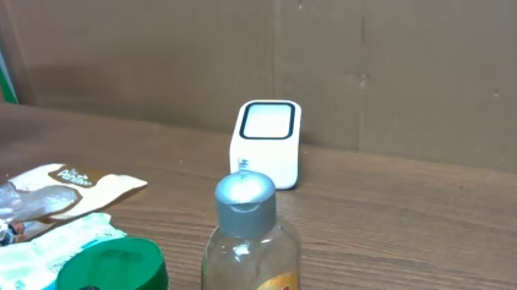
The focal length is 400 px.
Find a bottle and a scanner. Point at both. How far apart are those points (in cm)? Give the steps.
Bottle: pixel (254, 282), depth ~ 20.8 cm
Scanner: pixel (267, 140), depth ~ 52.4 cm
Difference in the image plane ~ 9.9 cm
Depth difference = 52.4 - 20.8 = 31.6 cm
Straight-line distance = sqrt(difference in the image plane**2 + depth difference**2) = sqrt(9.9**2 + 31.6**2) = 33.1 cm
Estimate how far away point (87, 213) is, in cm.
46.3
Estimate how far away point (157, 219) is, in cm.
46.5
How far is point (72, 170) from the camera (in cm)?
53.0
